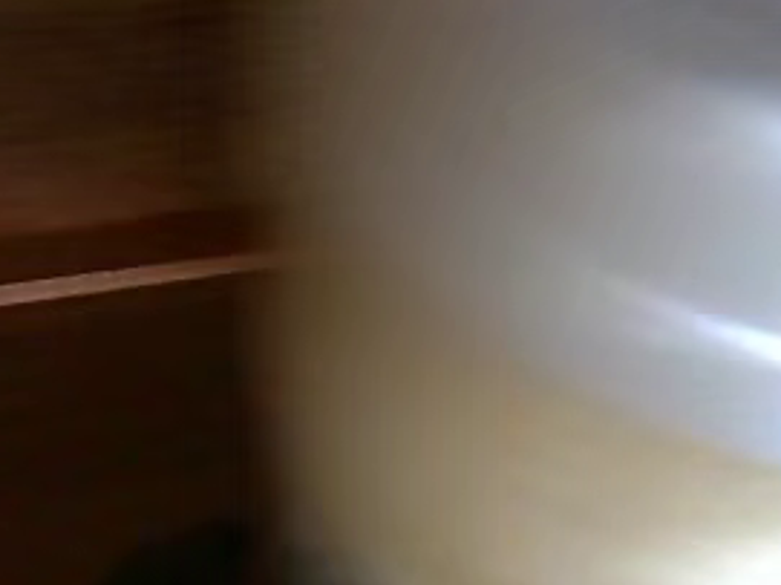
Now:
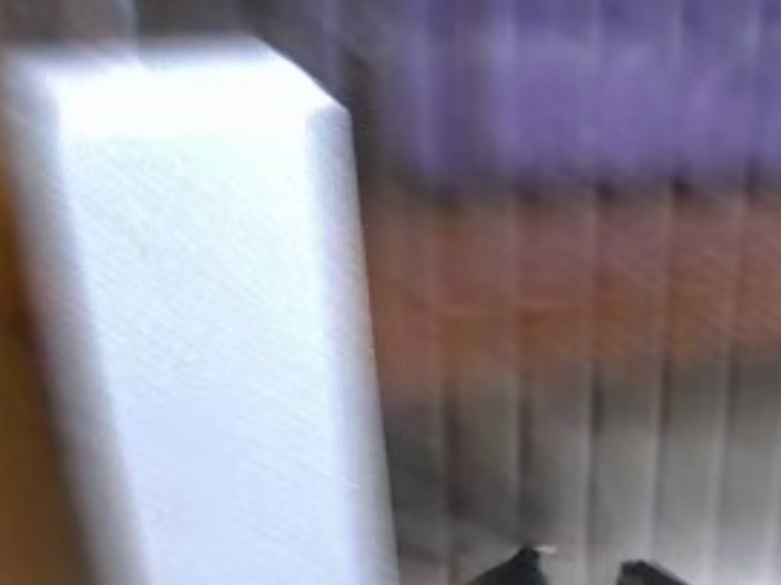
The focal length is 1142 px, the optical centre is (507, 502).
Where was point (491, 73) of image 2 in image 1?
out of view
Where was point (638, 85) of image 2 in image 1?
out of view
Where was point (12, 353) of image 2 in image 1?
out of view
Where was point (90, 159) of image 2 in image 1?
out of view
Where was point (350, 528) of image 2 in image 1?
out of view
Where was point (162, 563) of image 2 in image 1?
out of view
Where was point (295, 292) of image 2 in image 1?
out of view
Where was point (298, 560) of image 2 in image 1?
out of view
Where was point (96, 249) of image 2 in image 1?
out of view
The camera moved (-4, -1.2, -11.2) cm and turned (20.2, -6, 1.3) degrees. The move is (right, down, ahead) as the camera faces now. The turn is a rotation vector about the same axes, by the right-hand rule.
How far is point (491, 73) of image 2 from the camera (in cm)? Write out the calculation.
In image 1: out of view, so can't triangulate
Depth by eye ≈ 10.2 cm
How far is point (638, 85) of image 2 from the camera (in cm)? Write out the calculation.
In image 1: out of view, so can't triangulate
Depth by eye ≈ 10.6 cm
